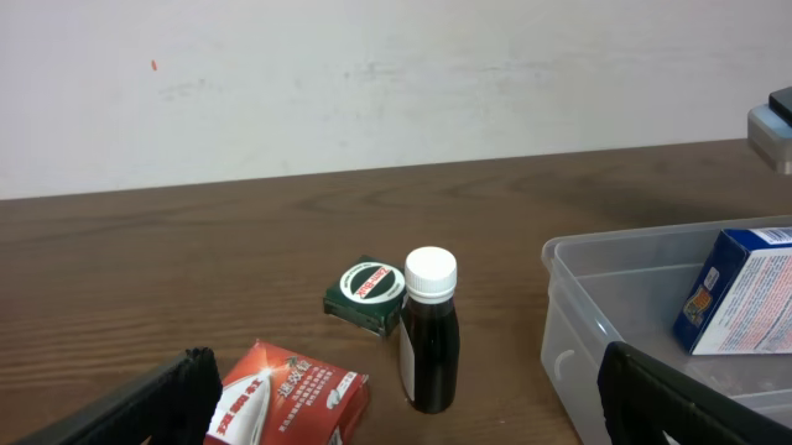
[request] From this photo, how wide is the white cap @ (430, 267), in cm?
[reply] About 2.8 cm
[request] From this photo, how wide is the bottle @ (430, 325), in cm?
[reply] About 3.6 cm
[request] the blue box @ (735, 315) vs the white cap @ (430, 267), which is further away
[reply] The blue box
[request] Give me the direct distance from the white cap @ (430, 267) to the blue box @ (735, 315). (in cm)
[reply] About 22.2 cm
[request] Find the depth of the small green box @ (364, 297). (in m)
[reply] About 0.335 m
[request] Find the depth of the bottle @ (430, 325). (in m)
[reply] About 0.235 m
